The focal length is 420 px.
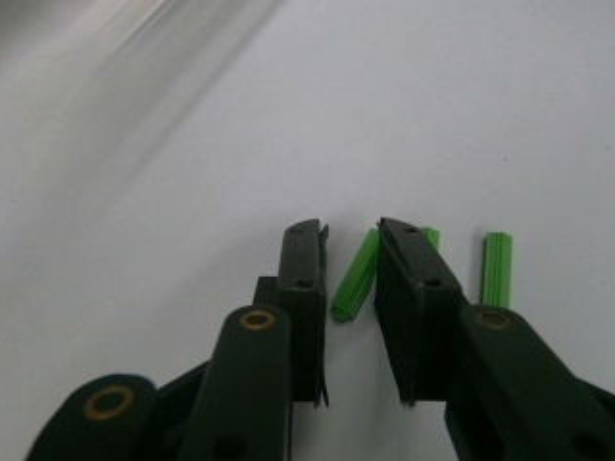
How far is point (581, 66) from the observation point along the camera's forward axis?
0.134m

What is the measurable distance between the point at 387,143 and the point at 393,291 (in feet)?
0.187

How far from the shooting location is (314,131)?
12.5 cm

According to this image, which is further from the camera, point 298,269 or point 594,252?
point 594,252

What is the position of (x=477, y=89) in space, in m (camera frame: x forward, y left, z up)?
(0.131, -0.054, 0.044)

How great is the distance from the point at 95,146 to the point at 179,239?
3.9 cm

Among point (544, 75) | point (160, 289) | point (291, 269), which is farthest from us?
point (544, 75)

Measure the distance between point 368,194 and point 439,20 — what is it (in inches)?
2.65

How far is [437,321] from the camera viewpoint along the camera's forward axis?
2.78 inches

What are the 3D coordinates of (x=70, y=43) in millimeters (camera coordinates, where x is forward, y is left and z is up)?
(131, 76, 60)

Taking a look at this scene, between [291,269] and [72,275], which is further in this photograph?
[72,275]

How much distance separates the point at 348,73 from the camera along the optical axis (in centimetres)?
13.1

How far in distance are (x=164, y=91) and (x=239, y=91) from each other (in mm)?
23

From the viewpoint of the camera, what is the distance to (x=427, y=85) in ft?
0.429

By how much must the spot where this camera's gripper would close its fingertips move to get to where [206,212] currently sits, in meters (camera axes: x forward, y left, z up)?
(0.004, 0.038, 0.013)

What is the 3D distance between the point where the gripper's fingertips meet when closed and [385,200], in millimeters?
22

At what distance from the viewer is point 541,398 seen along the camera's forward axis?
52mm

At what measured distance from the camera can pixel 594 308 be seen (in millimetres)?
113

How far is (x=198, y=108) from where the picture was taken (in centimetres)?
12.6

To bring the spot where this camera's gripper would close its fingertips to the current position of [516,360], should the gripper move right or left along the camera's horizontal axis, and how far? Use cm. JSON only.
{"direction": "right", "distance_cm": 2.0}

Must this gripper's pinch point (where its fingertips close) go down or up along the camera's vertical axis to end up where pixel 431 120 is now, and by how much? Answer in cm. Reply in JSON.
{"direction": "up", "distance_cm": 4.1}

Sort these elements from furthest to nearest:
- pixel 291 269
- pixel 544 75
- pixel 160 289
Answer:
pixel 544 75, pixel 160 289, pixel 291 269

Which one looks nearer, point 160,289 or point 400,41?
point 160,289

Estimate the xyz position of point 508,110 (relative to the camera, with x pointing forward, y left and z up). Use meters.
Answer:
(0.129, -0.062, 0.037)

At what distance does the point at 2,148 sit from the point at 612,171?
0.181 meters

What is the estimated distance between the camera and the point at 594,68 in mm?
134

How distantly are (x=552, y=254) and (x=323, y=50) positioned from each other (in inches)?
3.62
